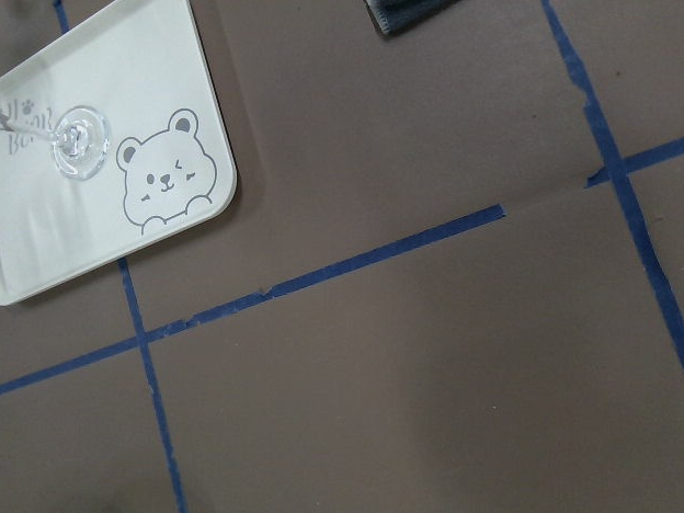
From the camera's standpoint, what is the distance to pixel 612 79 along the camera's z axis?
321 mm

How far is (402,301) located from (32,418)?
39.6cm

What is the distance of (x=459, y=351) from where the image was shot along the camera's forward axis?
35.2 centimetres

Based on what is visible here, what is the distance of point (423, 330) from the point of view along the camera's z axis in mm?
362

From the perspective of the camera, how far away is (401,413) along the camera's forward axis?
1.201 feet

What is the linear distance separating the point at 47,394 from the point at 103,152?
240 millimetres

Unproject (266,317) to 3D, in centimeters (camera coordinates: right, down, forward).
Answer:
(-6.0, 4.9, 40.9)

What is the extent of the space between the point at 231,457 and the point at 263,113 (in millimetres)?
284

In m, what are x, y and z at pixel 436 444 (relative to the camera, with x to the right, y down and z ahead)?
(0.067, 0.132, 0.356)

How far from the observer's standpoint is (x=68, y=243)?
48.7cm

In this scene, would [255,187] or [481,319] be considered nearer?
[481,319]

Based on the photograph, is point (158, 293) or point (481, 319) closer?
point (481, 319)

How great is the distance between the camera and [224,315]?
424 mm

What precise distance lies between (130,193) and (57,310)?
0.466 ft

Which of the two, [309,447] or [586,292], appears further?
[309,447]

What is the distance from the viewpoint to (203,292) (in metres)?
0.432

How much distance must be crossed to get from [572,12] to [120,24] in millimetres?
390

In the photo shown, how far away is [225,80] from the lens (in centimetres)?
43.0

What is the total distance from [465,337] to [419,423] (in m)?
0.071

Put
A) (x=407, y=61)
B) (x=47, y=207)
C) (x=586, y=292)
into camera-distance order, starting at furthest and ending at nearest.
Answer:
(x=47, y=207) → (x=407, y=61) → (x=586, y=292)

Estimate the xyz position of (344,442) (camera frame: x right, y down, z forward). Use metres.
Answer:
(0.002, 0.140, 0.381)

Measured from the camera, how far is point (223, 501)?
419 millimetres

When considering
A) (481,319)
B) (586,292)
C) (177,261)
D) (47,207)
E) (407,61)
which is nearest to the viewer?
(586,292)
